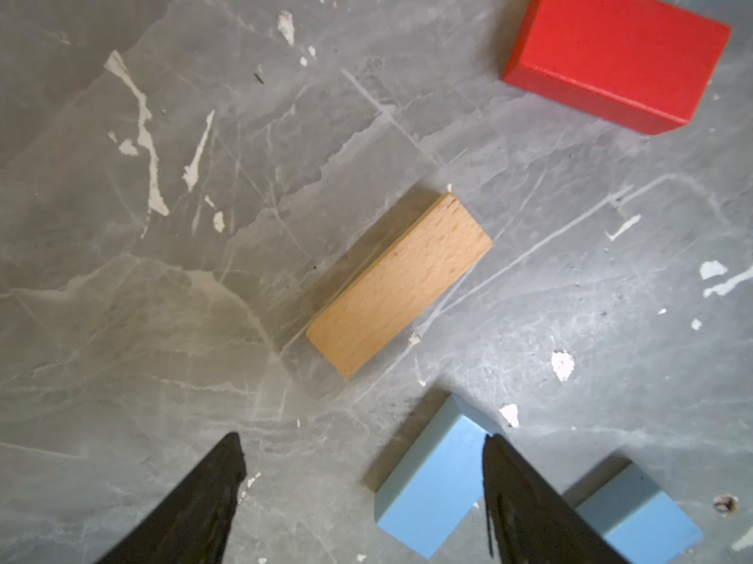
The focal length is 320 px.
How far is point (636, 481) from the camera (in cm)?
13.3
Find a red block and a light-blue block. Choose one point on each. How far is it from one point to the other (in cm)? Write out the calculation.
Red block: pixel (623, 59), depth ≈ 10.3 cm
Light-blue block: pixel (431, 490), depth ≈ 13.0 cm
Difference in the image plane ≈ 15.9 cm
Depth difference = 13.0 − 10.3 = 2.7 cm
Total distance = √(difference in the image plane² + depth difference²) = √(15.9² + 2.7²) = 16.1 cm
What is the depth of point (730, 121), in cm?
11.7
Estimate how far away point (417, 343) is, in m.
0.136
